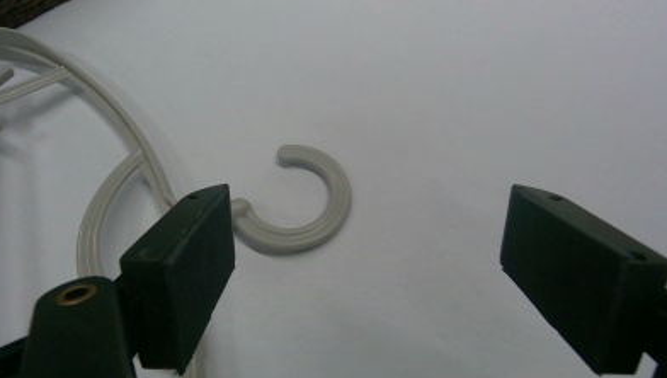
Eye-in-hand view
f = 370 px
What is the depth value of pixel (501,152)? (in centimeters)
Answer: 21.2 cm
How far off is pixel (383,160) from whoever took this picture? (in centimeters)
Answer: 21.2 cm
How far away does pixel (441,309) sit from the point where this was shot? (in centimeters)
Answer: 16.8 cm
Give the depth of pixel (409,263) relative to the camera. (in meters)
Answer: 0.180 m
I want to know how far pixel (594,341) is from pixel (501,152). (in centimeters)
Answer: 15.6 cm
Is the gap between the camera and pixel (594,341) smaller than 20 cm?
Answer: yep
